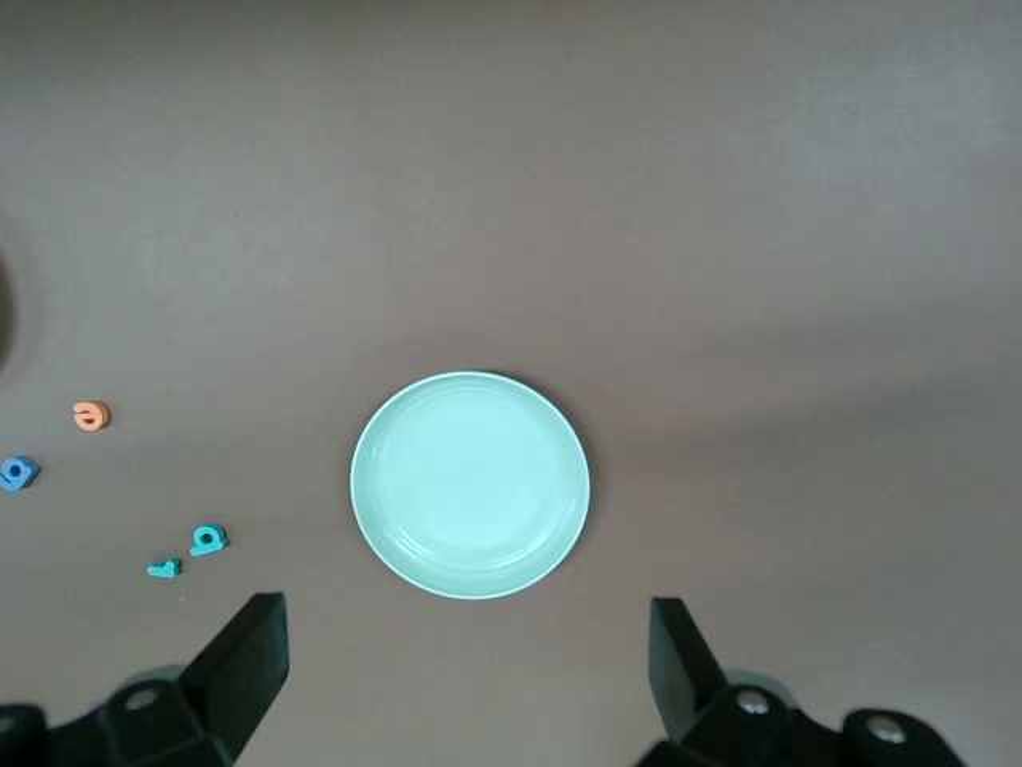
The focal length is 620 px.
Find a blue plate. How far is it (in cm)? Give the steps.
Location: (470, 472)
Opposite edges: (350, 484), (588, 484)
Size in the image = 588 - 350 = 238 px
Actual size ≈ 19.8 cm
Distance = focal length × actual size / size in the image = 620 × 19.8 / 238 = 51.6 cm
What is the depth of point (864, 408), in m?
0.51
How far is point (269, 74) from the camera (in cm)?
47.7
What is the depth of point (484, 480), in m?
0.53
